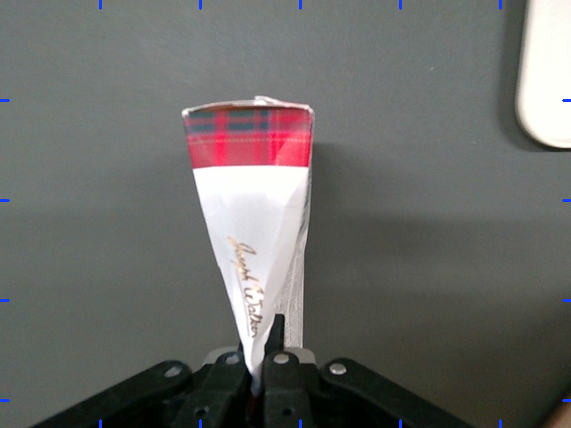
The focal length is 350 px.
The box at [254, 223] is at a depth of 12cm.
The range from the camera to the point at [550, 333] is 28cm.
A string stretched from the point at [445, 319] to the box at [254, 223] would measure 23cm.
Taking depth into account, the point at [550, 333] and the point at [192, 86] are 34cm apart.
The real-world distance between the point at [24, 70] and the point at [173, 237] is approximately 16cm.
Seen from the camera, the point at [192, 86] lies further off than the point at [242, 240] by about 13cm.
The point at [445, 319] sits 28cm from the camera.
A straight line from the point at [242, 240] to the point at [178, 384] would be 5cm long.
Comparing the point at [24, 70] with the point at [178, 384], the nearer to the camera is the point at [178, 384].
